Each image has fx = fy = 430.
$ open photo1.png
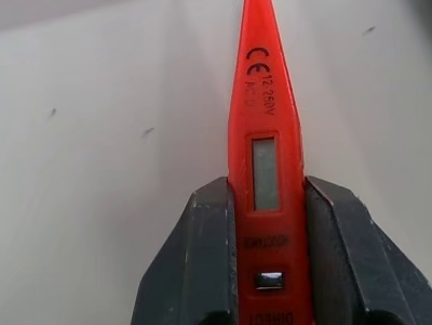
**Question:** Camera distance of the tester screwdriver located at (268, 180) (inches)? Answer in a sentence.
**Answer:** The tester screwdriver located at (268, 180) has a depth from the camera of 3.5 inches.

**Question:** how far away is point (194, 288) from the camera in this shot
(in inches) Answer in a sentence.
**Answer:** The camera sees point (194, 288) at a depth of 2.5 inches.

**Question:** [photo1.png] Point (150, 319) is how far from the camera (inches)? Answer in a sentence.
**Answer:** The camera's distance to point (150, 319) comes out to 2.4 inches.

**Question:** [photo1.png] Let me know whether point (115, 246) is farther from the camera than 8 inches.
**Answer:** No

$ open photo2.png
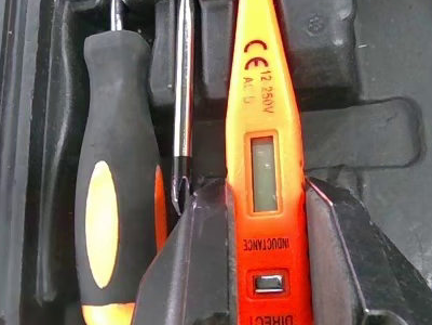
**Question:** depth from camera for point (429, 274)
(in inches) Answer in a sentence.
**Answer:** Along the camera's viewing axis, point (429, 274) is 4.3 inches out.

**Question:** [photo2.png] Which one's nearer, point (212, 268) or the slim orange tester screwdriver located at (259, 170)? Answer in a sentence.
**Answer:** Between point (212, 268) and the slim orange tester screwdriver located at (259, 170), the one closer to the camera is point (212, 268).

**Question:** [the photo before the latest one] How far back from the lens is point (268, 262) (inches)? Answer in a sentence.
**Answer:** The z-distance from the camera to point (268, 262) is 3.3 inches.

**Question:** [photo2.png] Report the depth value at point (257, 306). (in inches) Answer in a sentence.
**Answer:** The camera is separated from point (257, 306) by 3.4 inches.

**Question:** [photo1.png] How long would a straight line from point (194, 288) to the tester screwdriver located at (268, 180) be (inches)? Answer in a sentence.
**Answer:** distance from point (194, 288) to the tester screwdriver located at (268, 180) is roughly 1.3 inches

